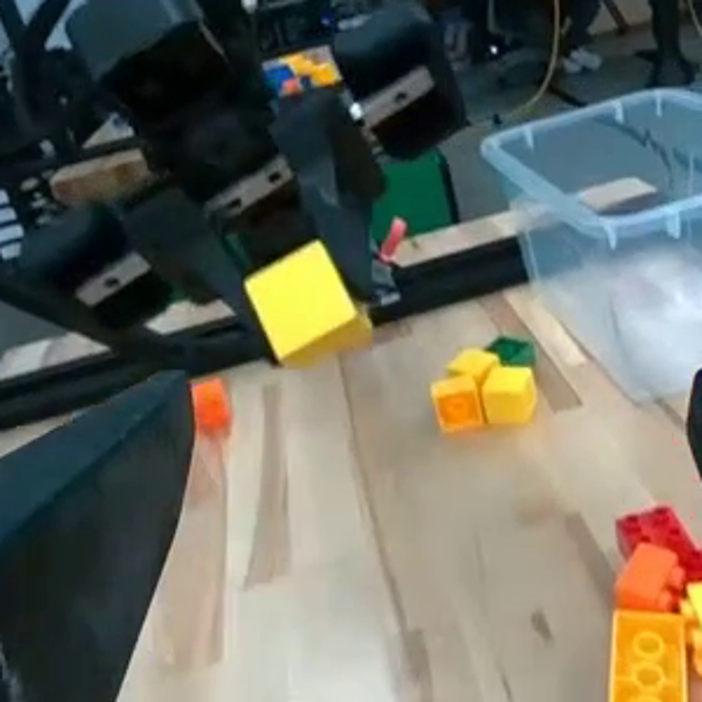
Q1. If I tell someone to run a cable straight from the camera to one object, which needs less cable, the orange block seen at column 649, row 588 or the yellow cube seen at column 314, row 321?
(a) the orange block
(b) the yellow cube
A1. (b)

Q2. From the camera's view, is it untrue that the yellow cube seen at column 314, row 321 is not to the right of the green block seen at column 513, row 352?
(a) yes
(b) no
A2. (b)

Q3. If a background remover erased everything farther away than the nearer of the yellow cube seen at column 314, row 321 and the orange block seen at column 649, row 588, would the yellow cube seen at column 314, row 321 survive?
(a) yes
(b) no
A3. (a)

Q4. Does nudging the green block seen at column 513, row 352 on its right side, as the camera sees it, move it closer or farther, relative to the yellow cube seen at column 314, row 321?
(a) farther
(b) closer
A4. (b)

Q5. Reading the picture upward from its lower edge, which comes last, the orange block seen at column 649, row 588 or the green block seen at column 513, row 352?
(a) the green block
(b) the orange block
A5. (a)

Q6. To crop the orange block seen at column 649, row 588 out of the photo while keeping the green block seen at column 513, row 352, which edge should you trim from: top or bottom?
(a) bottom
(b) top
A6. (a)

